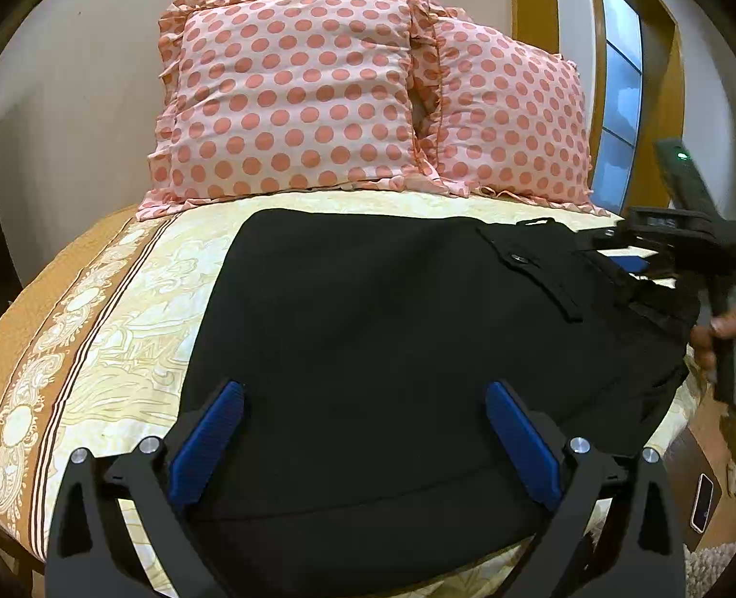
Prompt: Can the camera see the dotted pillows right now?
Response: yes

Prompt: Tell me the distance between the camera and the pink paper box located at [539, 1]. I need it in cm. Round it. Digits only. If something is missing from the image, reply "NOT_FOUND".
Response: NOT_FOUND

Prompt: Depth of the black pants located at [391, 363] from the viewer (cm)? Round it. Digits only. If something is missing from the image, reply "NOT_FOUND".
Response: 14

